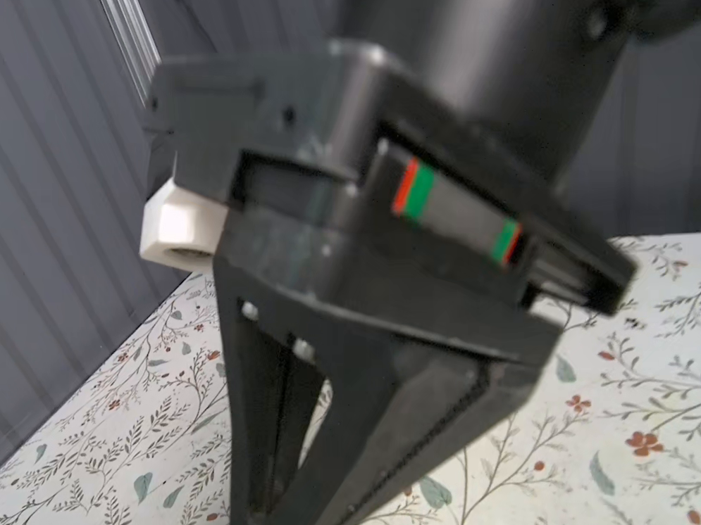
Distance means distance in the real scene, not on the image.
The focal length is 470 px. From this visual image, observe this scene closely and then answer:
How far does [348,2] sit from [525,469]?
1.065 feet

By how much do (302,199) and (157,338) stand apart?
1.977ft

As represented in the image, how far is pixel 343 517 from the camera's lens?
0.330 feet

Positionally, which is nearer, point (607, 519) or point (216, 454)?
point (607, 519)

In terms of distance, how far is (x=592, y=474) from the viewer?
0.33 meters

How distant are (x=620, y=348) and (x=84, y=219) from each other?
0.61m

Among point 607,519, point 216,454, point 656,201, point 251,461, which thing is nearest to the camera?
point 251,461

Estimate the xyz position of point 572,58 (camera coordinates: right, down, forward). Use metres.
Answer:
(0.034, -0.030, 0.091)

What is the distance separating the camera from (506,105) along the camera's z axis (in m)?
0.09

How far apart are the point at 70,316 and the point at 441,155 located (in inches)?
25.23

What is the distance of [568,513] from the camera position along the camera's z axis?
1.024 ft

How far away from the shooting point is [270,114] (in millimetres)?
64

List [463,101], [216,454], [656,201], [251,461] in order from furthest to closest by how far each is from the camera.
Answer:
[656,201]
[216,454]
[251,461]
[463,101]

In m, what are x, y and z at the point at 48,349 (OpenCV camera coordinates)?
(-0.390, 0.103, 0.540)

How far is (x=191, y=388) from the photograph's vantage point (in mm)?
494

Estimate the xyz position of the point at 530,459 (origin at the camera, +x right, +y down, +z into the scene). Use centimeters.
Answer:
(12.0, 12.9, 34.9)

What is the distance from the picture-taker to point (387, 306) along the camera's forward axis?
0.07m

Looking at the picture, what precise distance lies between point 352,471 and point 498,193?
0.166 feet

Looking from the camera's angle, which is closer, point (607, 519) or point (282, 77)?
point (282, 77)

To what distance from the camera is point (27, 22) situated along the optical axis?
0.54 m

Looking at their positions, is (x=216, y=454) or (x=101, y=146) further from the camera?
(x=101, y=146)

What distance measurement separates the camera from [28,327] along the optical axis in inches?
20.38

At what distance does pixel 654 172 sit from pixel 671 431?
28.9cm
